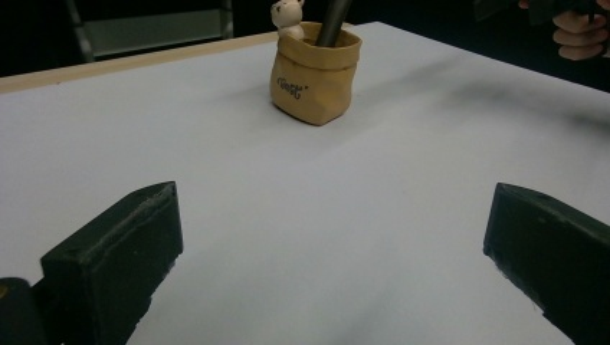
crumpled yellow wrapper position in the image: can't see any crumpled yellow wrapper
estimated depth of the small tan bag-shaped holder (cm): 27.5
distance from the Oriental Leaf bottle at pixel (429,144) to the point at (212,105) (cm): Oriental Leaf bottle not visible
